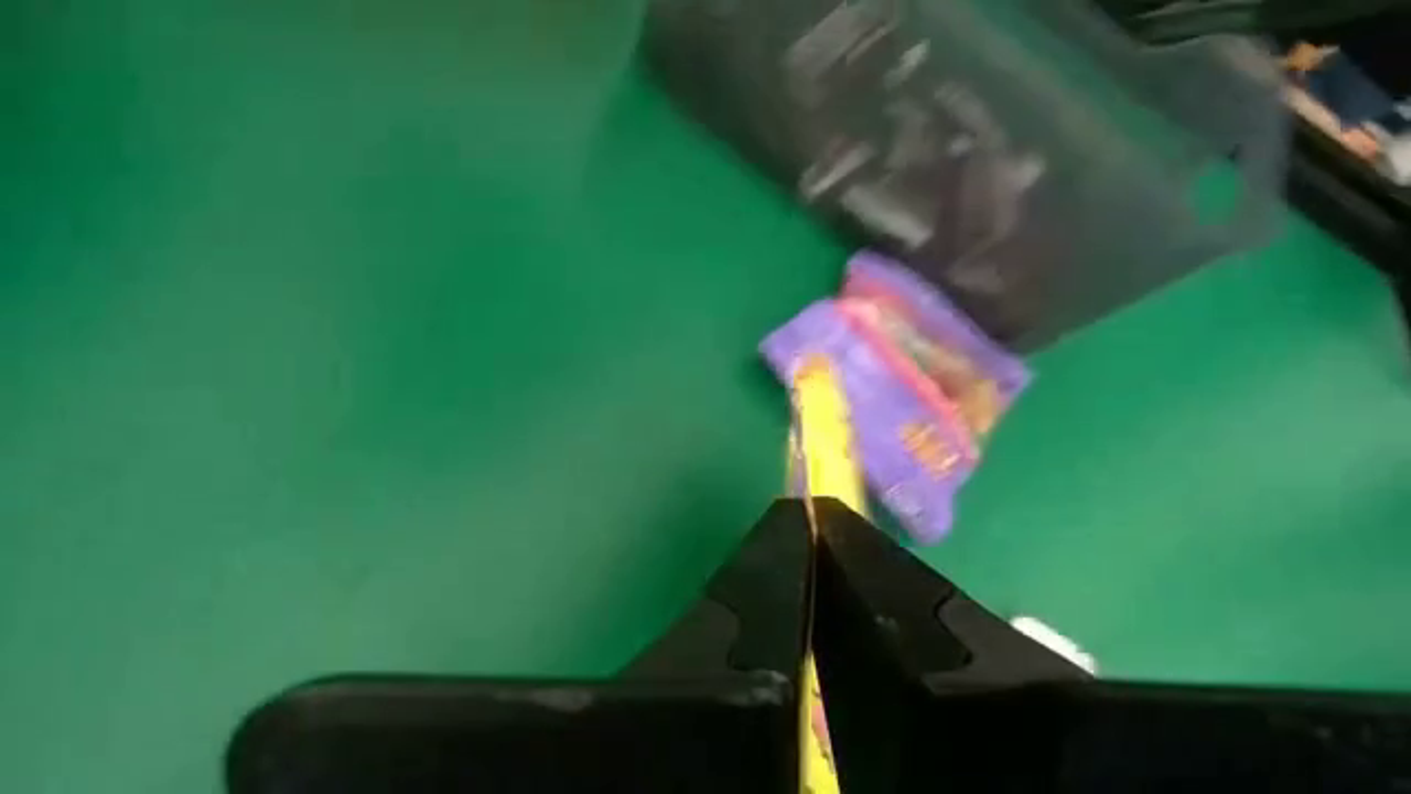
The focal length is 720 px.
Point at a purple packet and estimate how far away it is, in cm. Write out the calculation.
Position in the image: (918, 464)
Edges: (796, 318), (953, 499)
Size in pixels = sqrt((953 - 796)^2 + (499 - 318)^2) = 240 px
True size: about 6.7 cm
Distance from the camera = focal length * true size / size in pixels = 720 * 6.7 / 240 = 20.1 cm
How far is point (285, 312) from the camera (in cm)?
16.2
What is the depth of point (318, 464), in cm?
15.1
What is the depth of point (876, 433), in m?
0.195
